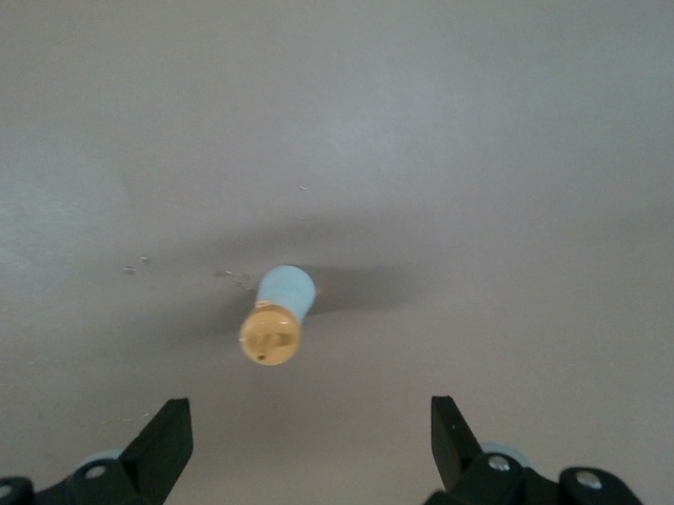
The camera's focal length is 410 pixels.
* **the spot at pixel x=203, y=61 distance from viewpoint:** 47 centimeters.
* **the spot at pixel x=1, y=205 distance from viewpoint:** 50 centimeters.
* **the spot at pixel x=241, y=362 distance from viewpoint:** 54 centimeters.
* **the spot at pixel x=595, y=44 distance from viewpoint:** 48 centimeters.
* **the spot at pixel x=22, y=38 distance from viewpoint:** 47 centimeters.
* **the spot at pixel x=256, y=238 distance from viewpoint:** 51 centimeters.
